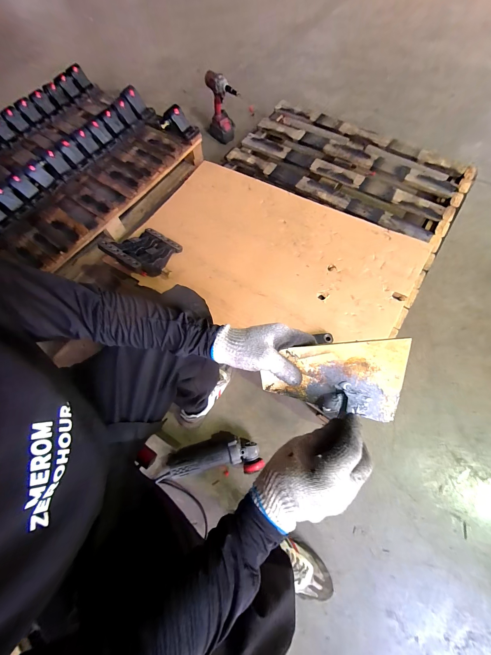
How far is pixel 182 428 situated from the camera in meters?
0.75

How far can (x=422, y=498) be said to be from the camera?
66.2 centimetres

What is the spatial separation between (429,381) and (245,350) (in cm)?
77.4

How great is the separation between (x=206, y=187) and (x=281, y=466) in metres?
1.05

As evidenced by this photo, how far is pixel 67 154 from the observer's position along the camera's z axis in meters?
1.02

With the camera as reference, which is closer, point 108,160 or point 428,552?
point 428,552

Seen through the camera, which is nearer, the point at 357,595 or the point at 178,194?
the point at 357,595

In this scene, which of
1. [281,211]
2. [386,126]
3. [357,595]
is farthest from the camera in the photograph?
[386,126]

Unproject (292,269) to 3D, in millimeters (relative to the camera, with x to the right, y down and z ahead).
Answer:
(158, -196, 817)

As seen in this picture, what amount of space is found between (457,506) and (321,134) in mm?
1439

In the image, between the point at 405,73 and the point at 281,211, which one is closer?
the point at 281,211

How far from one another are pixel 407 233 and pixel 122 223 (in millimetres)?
1120

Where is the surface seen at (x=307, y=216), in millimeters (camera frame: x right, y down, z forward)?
(227, -405, 885)

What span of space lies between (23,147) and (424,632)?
2.22m

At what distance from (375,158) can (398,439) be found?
3.512ft

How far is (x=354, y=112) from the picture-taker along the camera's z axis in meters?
1.26

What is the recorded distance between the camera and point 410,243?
790 millimetres

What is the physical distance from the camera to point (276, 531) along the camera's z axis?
0.27 meters

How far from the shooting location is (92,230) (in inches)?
37.39

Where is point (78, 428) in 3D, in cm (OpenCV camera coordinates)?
(-19.9, 12.0, 28.7)

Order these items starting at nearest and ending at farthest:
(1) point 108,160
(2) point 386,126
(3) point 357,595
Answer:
(3) point 357,595, (1) point 108,160, (2) point 386,126

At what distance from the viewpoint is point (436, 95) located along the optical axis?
1324mm

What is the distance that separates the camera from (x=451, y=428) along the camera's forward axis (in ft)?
2.36
